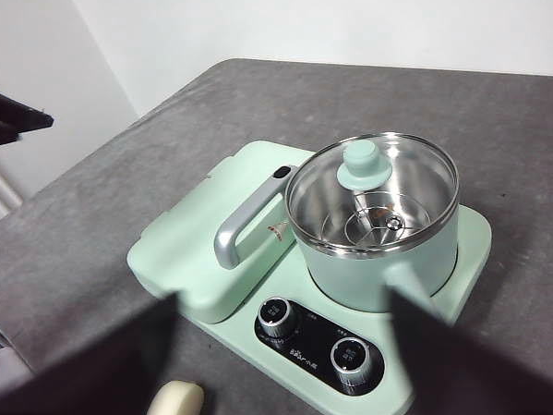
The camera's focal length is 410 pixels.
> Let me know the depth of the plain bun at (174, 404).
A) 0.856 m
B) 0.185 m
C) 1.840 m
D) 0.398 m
D
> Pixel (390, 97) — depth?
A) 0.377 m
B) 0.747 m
B
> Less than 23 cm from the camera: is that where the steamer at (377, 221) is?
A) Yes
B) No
B
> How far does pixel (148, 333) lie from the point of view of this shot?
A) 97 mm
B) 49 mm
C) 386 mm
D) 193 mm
A
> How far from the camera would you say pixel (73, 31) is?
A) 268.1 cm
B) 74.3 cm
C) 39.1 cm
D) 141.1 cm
D
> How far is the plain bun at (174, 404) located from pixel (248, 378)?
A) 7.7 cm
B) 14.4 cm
A
